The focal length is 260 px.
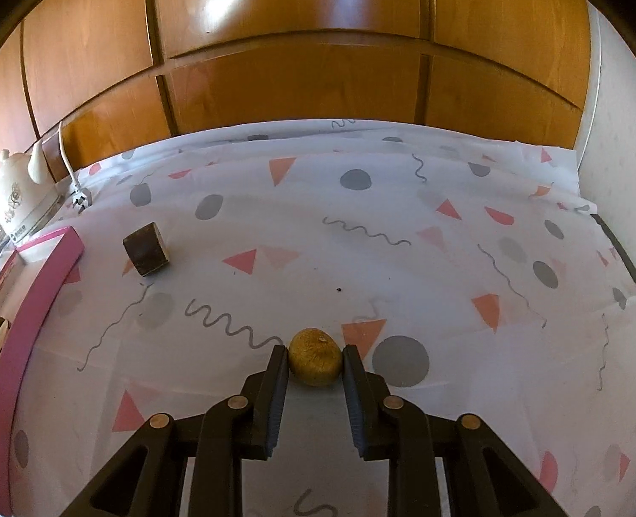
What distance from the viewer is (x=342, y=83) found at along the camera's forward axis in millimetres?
306

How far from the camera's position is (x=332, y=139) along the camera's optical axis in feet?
1.030

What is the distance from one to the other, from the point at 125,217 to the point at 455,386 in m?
0.319

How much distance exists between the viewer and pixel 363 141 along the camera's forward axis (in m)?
0.305

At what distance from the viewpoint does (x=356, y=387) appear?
8.3 centimetres

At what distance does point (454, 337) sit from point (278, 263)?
119 mm

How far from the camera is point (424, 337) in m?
0.129

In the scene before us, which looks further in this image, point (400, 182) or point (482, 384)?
point (400, 182)

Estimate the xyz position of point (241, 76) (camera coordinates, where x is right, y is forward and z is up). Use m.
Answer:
(-0.105, 0.292, 0.261)

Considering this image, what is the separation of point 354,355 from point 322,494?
0.210 ft

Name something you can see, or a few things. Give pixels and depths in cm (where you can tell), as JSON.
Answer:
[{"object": "pink tray", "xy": [36, 292]}, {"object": "small golden-brown fruit", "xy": [315, 362], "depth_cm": 10.3}, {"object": "tablecloth", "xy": [363, 250], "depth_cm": 17.9}]

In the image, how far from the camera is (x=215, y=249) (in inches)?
7.27

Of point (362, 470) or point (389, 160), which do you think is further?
point (389, 160)

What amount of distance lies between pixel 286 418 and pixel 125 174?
1.386ft

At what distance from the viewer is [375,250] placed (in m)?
0.178

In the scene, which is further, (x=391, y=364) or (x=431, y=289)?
(x=431, y=289)

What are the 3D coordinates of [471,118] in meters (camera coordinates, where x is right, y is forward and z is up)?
(0.241, 0.318, 0.228)

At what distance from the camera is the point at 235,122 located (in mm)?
341
